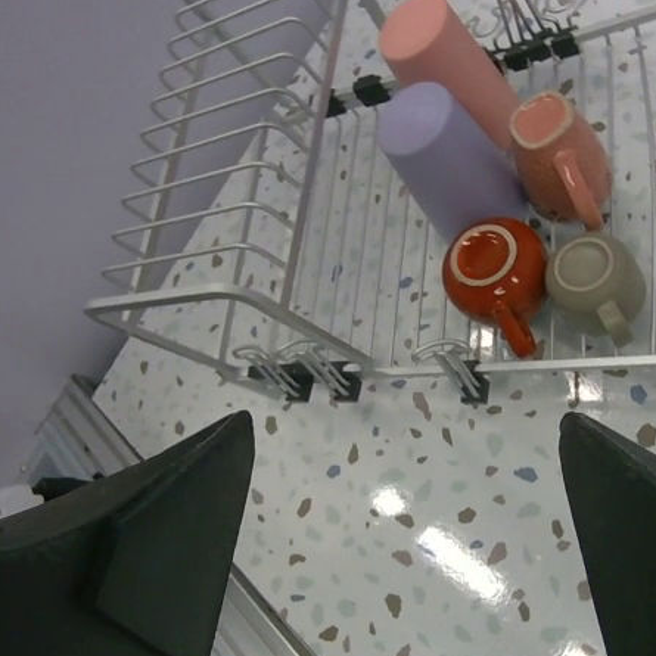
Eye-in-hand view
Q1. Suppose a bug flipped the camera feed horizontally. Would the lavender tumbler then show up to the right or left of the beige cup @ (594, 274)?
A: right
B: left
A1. A

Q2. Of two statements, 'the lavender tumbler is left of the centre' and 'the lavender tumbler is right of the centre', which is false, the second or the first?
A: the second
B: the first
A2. B

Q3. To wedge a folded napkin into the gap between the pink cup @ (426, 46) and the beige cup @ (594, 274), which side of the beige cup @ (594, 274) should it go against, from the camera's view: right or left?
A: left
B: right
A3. A

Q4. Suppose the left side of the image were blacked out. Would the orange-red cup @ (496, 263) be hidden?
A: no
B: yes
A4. A

